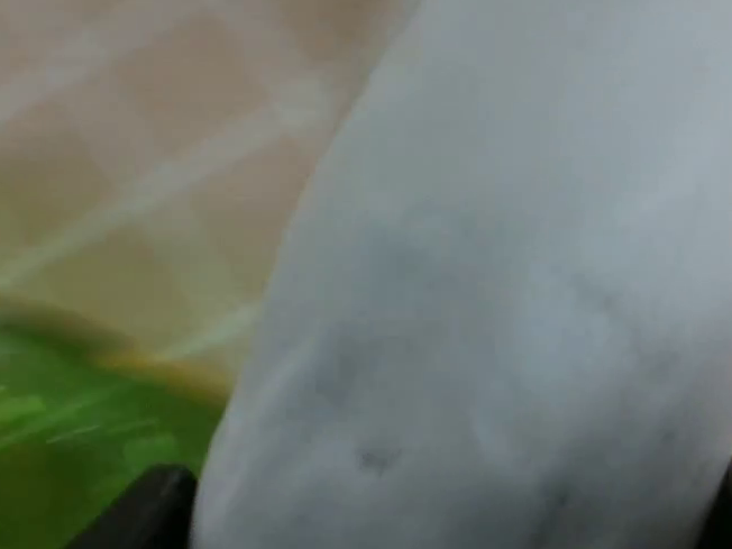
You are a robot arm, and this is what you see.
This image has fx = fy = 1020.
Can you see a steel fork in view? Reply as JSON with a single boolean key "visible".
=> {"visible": false}
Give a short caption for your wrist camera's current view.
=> Blurry close-up of a pale object
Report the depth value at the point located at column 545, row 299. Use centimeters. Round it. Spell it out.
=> Eight centimetres
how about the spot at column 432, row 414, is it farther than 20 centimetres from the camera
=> No
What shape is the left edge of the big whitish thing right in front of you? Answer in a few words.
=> Smooth and gently curved
